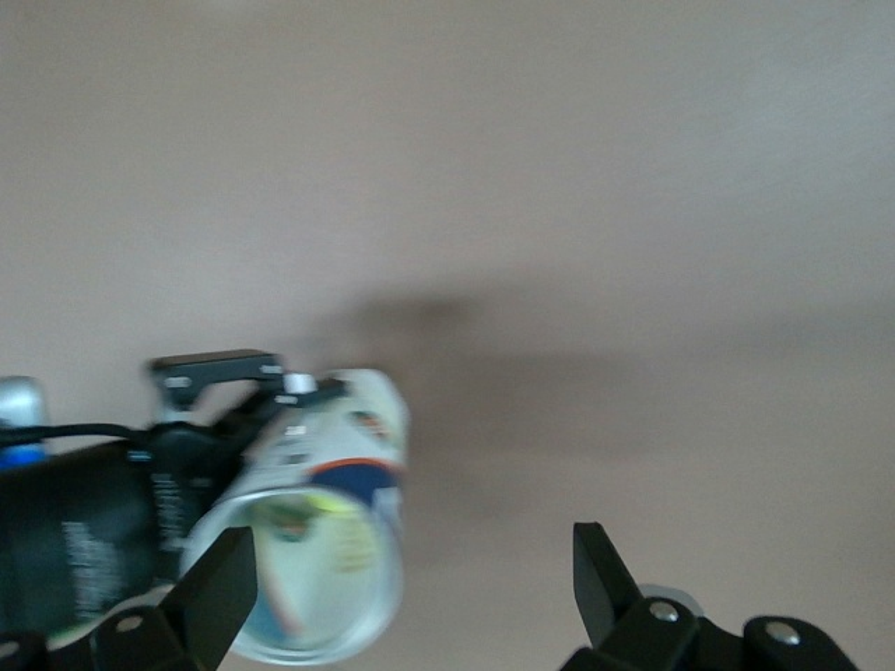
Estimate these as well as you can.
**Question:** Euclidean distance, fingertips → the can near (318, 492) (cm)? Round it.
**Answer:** 5 centimetres away.

